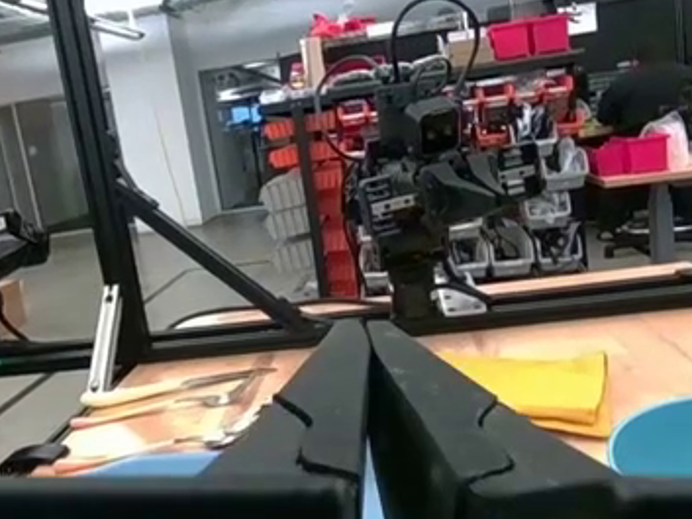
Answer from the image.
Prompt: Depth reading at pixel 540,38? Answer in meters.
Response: 2.06

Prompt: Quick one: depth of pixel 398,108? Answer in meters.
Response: 0.65

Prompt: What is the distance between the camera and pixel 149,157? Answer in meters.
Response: 4.83

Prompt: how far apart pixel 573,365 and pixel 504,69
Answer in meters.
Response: 1.68

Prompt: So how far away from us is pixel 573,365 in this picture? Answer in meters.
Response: 0.57

